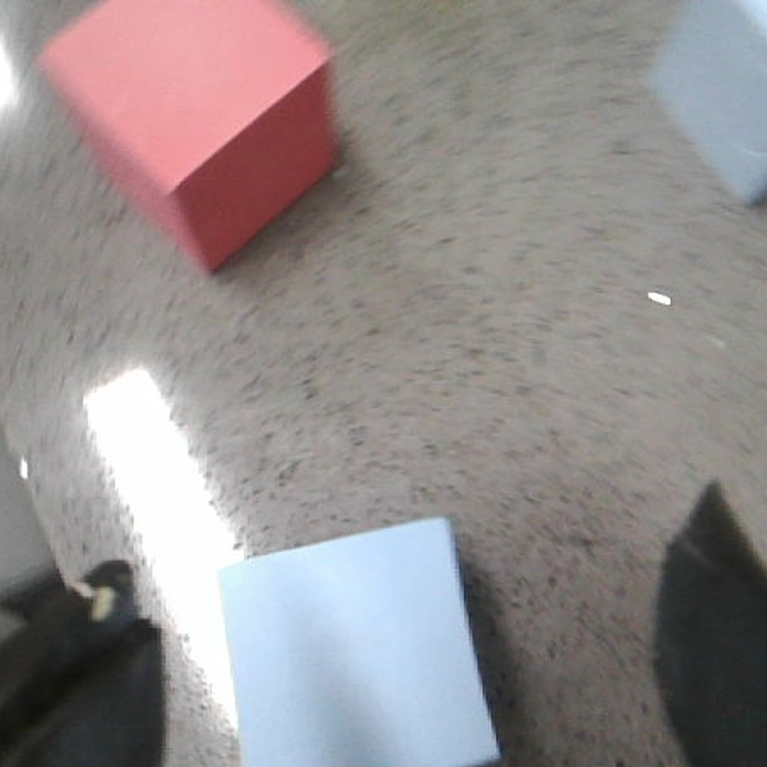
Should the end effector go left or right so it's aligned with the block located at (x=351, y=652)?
left
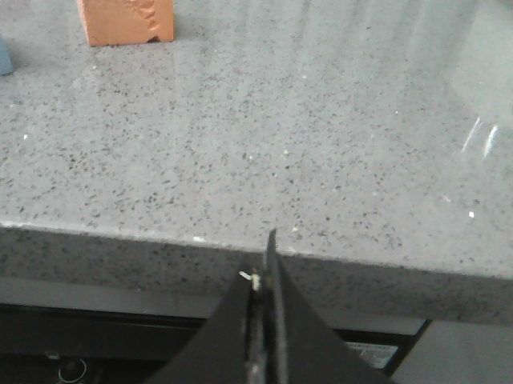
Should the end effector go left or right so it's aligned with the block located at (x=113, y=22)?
left
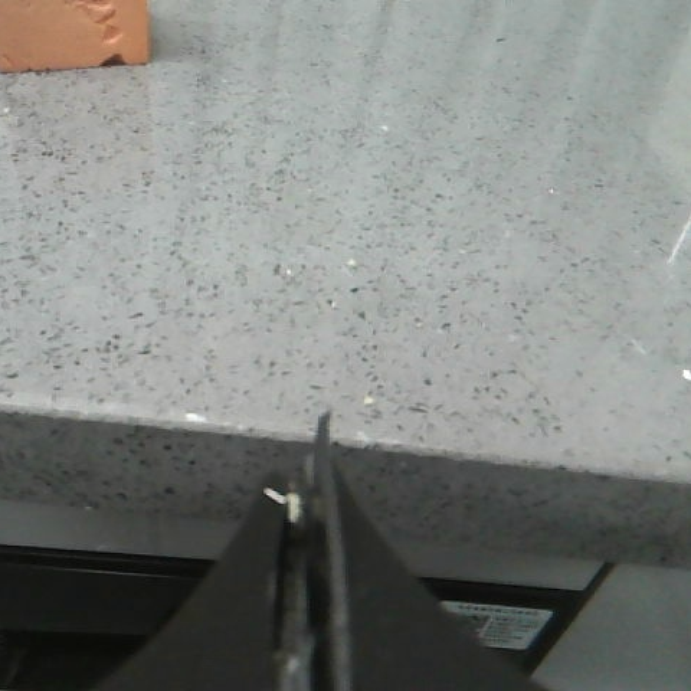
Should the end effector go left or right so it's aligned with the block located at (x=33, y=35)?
left
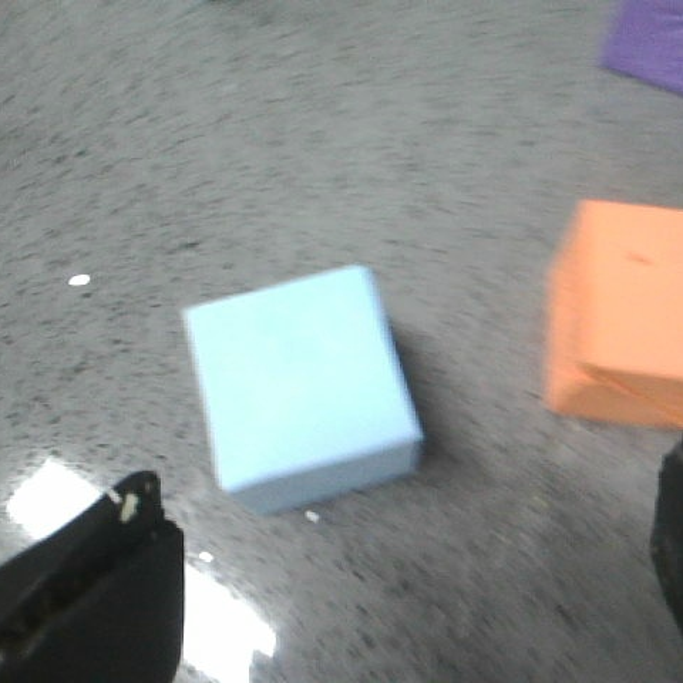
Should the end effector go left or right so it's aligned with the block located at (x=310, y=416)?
left
